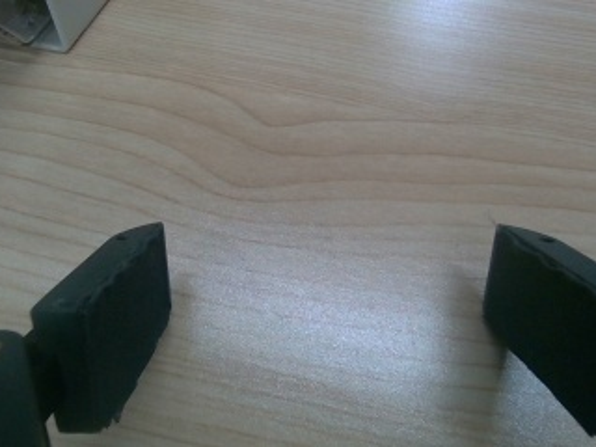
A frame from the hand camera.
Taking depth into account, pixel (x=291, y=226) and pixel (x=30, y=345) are 69 millimetres apart.
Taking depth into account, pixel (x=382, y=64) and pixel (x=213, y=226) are 86 millimetres apart.
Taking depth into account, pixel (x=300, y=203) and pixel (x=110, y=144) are 64 millimetres apart.
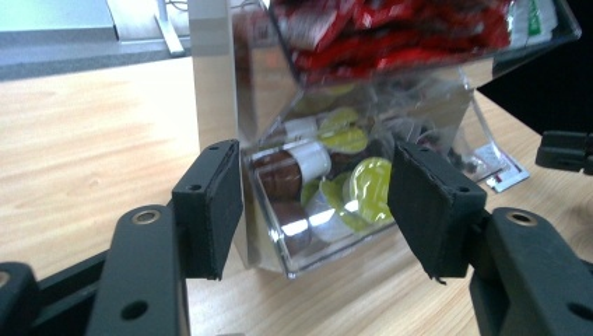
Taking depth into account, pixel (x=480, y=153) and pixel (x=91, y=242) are 385 millimetres apart.
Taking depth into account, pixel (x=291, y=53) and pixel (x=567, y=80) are 1110 millimetres apart.
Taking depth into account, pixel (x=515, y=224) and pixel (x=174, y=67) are 477 millimetres apart.
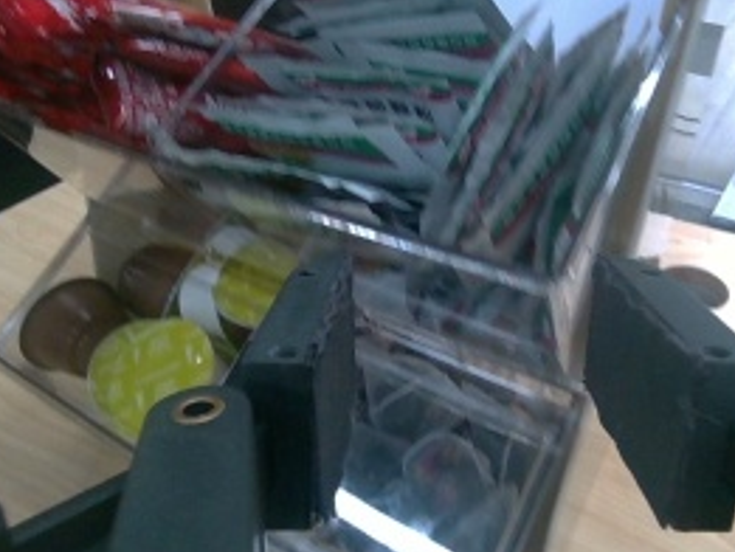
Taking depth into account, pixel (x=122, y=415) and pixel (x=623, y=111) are 226 millimetres apart.
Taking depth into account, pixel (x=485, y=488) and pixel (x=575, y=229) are 125 millimetres apart.
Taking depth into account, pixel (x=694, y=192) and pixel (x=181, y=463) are 1822 millimetres apart.
